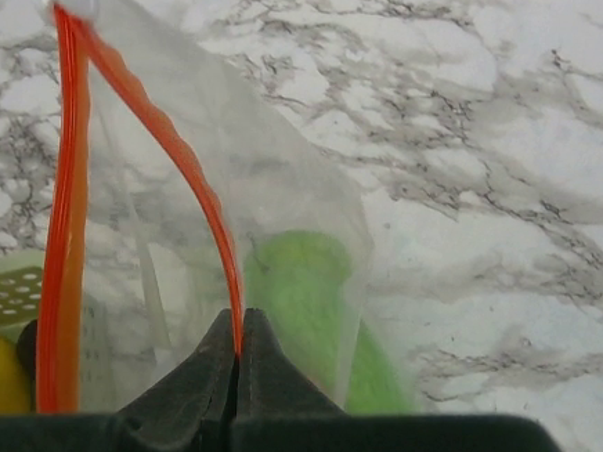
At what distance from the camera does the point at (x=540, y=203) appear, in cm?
37.6cm
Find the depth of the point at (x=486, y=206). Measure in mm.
379mm
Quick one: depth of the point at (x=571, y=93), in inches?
15.8in
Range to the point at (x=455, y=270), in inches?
14.4in
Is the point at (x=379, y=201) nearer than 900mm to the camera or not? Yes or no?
yes
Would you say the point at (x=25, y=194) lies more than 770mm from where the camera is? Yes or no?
no
